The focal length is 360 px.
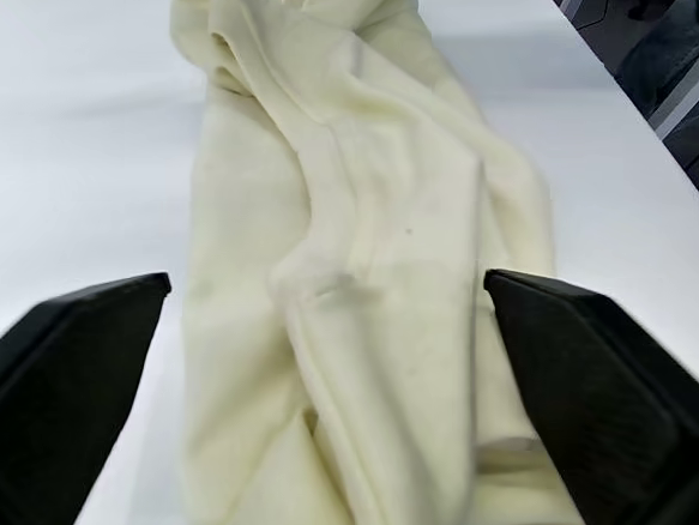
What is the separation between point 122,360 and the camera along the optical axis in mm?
77

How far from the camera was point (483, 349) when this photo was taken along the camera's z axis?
0.086m

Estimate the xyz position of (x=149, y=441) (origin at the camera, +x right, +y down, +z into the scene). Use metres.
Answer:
(-0.052, 0.047, 0.094)

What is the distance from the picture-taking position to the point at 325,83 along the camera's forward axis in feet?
0.506

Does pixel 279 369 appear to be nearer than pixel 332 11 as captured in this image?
Yes

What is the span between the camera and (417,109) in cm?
14.3

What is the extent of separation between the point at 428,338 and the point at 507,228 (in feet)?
0.184

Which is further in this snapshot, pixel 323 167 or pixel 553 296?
pixel 323 167

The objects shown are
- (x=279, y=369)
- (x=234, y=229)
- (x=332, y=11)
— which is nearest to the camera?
(x=279, y=369)

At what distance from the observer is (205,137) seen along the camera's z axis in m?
0.153

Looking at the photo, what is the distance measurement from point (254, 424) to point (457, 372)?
0.154 feet

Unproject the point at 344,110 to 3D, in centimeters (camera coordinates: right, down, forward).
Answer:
(-0.2, -6.1, 15.0)

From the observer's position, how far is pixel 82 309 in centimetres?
6.6

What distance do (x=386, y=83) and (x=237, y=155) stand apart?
0.071 metres

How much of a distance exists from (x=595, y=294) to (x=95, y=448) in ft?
0.319

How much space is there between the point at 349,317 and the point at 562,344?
0.046m

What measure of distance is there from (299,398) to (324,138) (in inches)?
3.86

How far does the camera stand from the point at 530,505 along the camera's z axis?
0.245 feet

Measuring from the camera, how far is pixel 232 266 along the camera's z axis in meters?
0.110

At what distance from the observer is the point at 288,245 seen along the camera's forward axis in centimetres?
11.4

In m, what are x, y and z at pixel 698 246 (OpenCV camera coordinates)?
(0.140, -0.006, 0.144)

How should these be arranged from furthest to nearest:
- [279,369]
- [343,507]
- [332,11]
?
[332,11] → [279,369] → [343,507]

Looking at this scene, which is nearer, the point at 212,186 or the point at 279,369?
the point at 279,369
